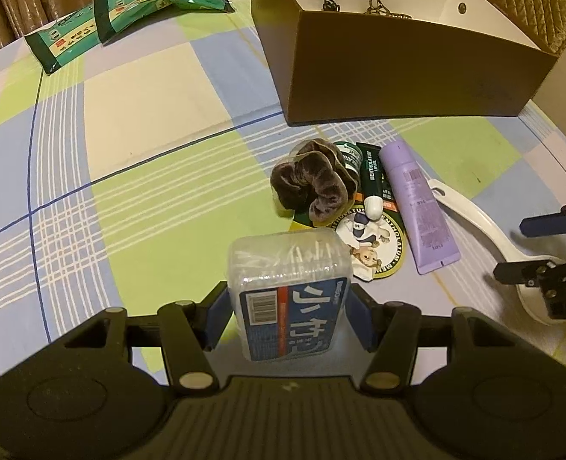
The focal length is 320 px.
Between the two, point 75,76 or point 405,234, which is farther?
point 75,76

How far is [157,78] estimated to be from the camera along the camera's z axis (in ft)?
0.95

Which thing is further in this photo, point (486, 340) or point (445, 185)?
point (445, 185)

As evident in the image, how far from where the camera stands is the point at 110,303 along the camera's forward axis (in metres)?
0.19

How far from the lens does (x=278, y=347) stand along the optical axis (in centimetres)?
14.5

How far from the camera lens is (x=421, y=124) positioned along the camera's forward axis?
0.29 meters

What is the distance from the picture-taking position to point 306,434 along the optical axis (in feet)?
0.16

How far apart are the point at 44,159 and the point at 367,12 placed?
17.65 inches

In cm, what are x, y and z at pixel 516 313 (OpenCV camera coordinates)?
(19.0, 7.1, 20.4)

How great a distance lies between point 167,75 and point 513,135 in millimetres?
403

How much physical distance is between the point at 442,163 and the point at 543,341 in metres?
0.19

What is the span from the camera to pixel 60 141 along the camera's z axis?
0.25 m

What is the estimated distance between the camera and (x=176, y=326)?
0.09 meters

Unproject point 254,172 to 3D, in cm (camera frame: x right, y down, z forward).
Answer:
(-2.3, -4.5, 24.7)

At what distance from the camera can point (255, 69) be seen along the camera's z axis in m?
0.30

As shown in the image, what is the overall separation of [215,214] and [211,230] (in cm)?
1.3

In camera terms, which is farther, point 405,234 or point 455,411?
point 405,234
